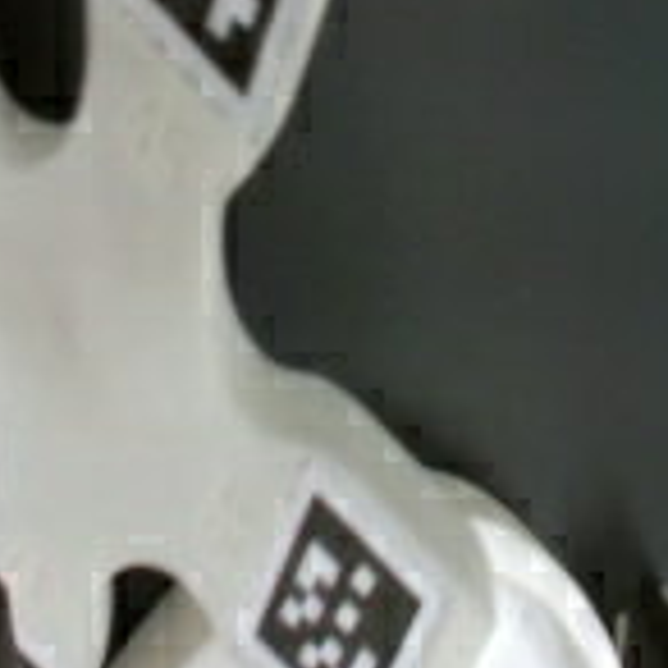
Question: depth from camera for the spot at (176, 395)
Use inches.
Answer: 4.4

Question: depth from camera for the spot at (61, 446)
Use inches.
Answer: 4.6

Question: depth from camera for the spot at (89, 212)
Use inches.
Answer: 4.2

